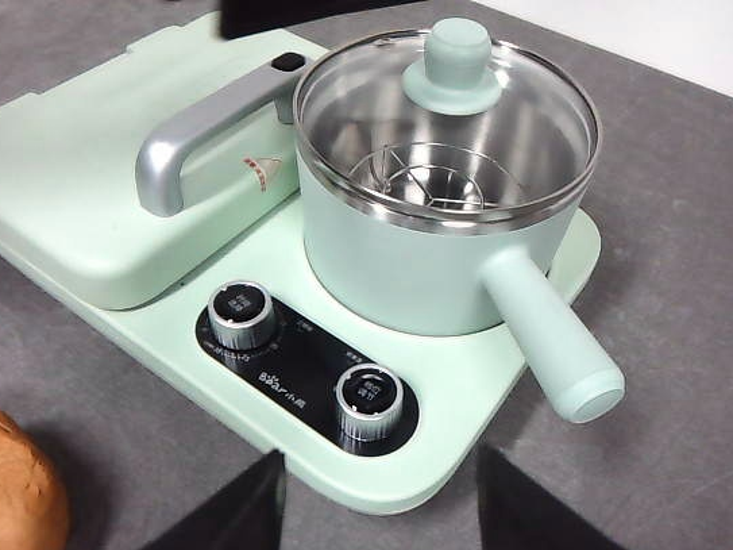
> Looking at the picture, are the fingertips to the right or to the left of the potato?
Right.
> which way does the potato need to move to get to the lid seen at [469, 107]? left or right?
Right.
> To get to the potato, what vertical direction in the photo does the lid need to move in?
Down.
